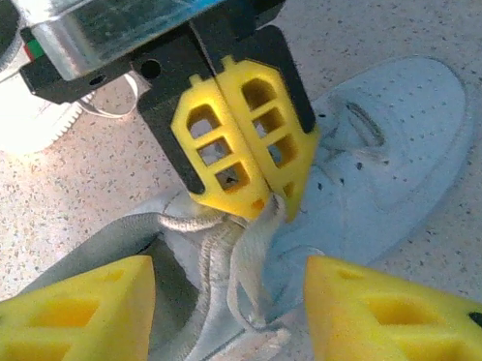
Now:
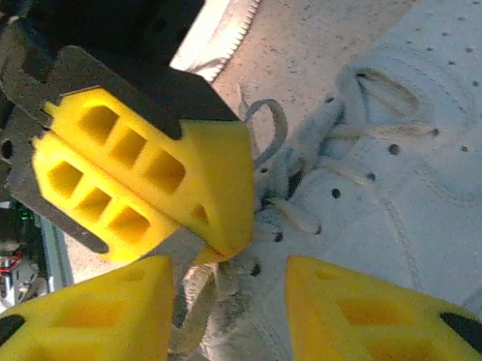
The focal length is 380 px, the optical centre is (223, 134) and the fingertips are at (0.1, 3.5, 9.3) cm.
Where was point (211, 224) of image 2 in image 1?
[293, 198]
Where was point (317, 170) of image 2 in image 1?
[313, 167]
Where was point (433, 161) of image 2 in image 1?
[377, 180]
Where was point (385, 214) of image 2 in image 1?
[341, 207]
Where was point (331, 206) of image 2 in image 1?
[314, 194]
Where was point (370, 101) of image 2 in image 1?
[350, 127]
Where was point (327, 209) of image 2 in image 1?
[311, 196]
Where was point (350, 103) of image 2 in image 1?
[342, 124]
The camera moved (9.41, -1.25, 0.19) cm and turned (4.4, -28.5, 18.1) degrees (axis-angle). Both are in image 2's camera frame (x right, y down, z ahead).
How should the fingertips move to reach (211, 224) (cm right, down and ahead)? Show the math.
Same point in image 1: (293, 198)
Lens distortion: small
Corrected for the turn = (293, 198) rotated by (-4.4, 28.5, -18.1) degrees = (560, 182)
Shift in x = 560 - 211 = 349 px
Pixels from centre = 560 - 223 = 337 px
Depth = (focal length * move right - pixels from centre * move ahead) / shift = (380 * 9.41 - 337 * 0.19) / 349 = (3575.8 - 64.03) / 349 = 3511.77 / 349 = 10.1 cm
Right of the camera = (x - centre x) * depth / focal length = (211 - 223) * 10.1 / 380 = -0.3 cm
Down from the camera = (y - centre y) * depth / focal length = (224 - 134) * 10.1 / 380 = 2.4 cm
From the fingertips = (right, down, depth) - fingertips = (-0.3, 2.4, 10.1) - (0.1, 3.5, 9.3) = (-0.4, -1.1, 0.8) cm
Between the fingers? maybe
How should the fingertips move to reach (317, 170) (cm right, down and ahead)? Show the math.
Same point in image 1: (313, 167)
Lens distortion: small
Corrected for the turn = (313, 167) rotated by (-4.4, 28.5, -18.1) degrees = (576, 136)
Shift in x = 576 - 317 = 259 px
Pixels from centre = 576 - 223 = 353 px
Depth = (focal length * move right - pixels from centre * move ahead) / shift = (380 * 9.41 - 353 * 0.19) / 259 = (3575.8 - 67.07) / 259 = 3508.73 / 259 = 13.5 cm
Right of the camera = (x - centre x) * depth / focal length = (317 - 223) * 13.5 / 380 = 3.3 cm
Down from the camera = (y - centre y) * depth / focal length = (170 - 134) * 13.5 / 380 = 1.3 cm
From the fingertips = (right, down, depth) - fingertips = (3.3, 1.3, 13.5) - (0.1, 3.5, 9.3) = (3.2, -2.2, 4.2) cm
Between the fingers? no
